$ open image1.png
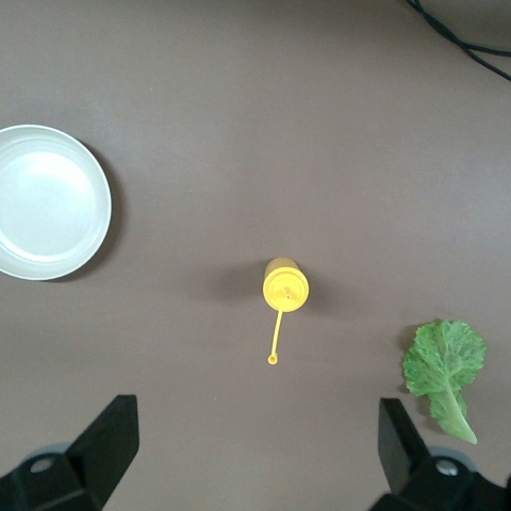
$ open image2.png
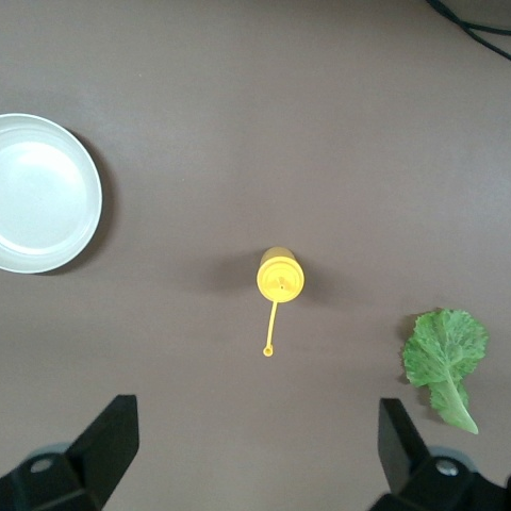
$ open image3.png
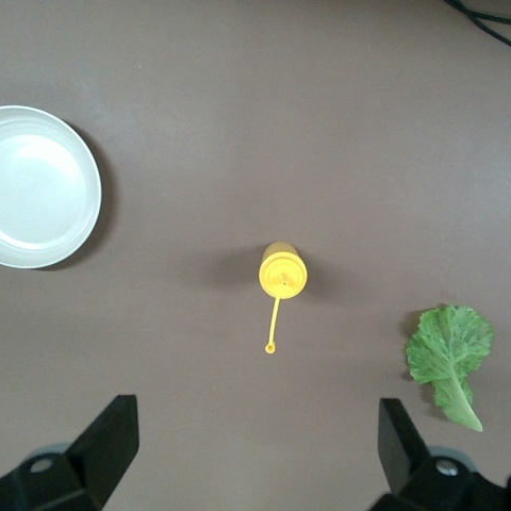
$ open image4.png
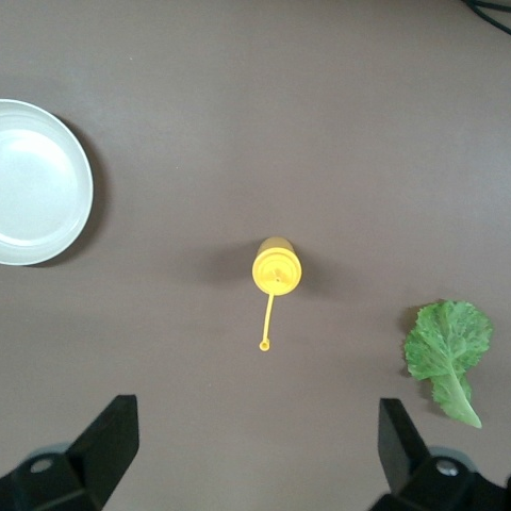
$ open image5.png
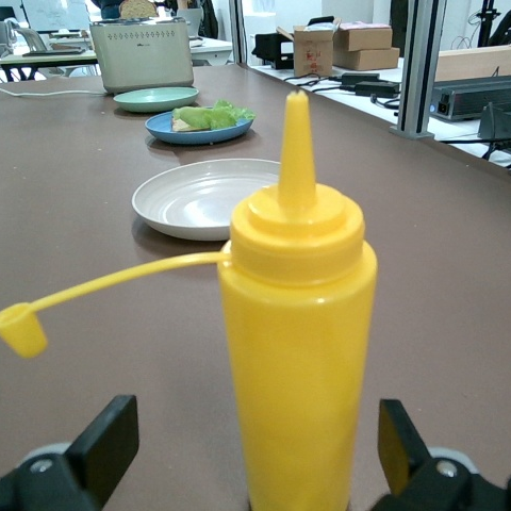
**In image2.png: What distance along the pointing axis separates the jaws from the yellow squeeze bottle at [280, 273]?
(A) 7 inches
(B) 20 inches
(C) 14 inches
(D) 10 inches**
(D)

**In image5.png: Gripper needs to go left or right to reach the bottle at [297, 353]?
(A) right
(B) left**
(A)

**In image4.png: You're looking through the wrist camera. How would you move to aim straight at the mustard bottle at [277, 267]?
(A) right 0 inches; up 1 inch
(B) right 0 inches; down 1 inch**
(A)

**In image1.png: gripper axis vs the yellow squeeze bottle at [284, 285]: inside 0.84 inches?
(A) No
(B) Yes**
(B)

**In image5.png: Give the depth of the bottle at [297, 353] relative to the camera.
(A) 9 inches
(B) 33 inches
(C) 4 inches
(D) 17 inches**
(C)

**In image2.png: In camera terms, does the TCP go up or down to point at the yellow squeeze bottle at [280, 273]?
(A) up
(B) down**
(A)

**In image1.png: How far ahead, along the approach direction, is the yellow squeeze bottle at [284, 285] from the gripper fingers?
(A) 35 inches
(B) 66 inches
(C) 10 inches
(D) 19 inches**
(C)

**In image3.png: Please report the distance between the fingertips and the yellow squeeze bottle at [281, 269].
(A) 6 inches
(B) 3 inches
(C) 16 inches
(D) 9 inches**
(D)

